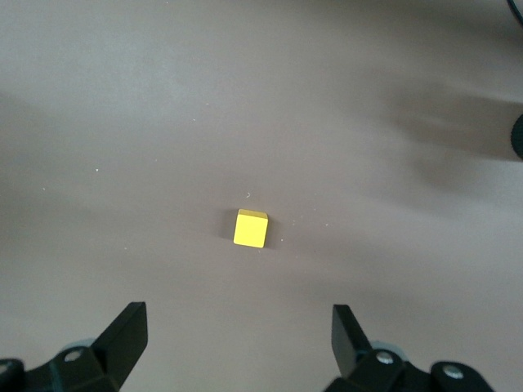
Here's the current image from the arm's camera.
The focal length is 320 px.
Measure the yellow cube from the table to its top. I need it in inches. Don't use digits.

two inches

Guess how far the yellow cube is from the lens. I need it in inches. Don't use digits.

twenty inches

